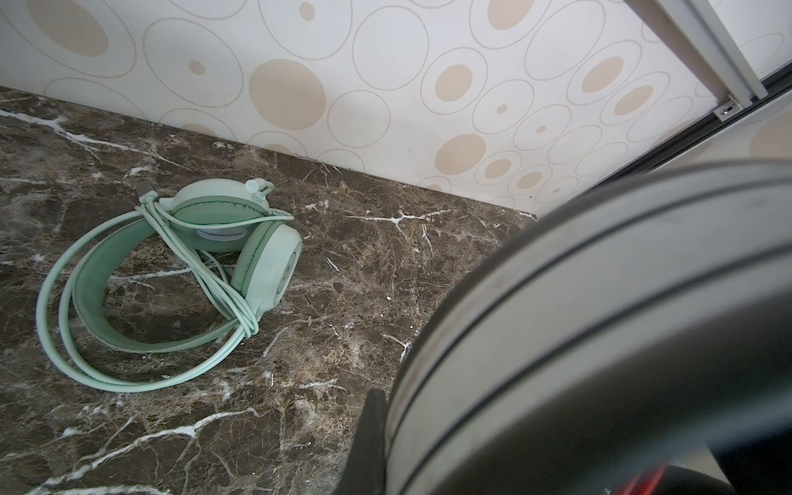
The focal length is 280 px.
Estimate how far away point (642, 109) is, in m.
0.529
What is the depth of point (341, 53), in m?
0.366
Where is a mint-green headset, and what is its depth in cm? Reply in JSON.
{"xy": [218, 217], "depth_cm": 29.1}
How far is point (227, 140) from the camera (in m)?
0.436
